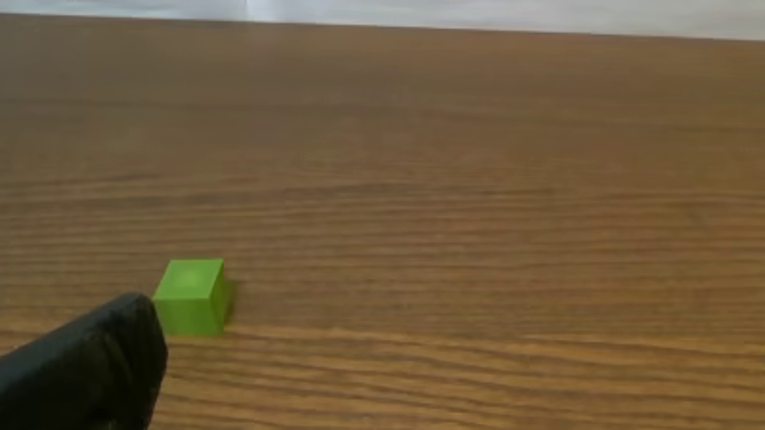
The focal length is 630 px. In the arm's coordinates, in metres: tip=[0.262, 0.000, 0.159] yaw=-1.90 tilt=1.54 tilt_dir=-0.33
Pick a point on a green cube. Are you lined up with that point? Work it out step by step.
Green cube: pixel (194, 297)
Going straight down, the gripper lands: below the picture
Gap right in the picture: about -0.129 m
Gap up in the picture: about 0.145 m
Picture right, in the arm's axes = (cos(yaw), sin(yaw)) = (cos(-1.90), sin(-1.90)) = (-0.323, -0.946)
Picture up, in the arm's axes = (-sin(yaw), cos(yaw)) = (0.946, -0.323)
Move = gap right * picture right + gap up * picture up = -0.129 * (-0.323, -0.946) + 0.145 * (0.946, -0.323) = (0.179, 0.075) m
Target = tip + move = (0.262, 0.000) + (0.179, 0.075) = (0.441, 0.075) m
Distance to move = sqrt(0.179^2 + 0.075^2) = 0.194 m
Lined up (within 0.02 m)? 0.194 >= 0.02, so no
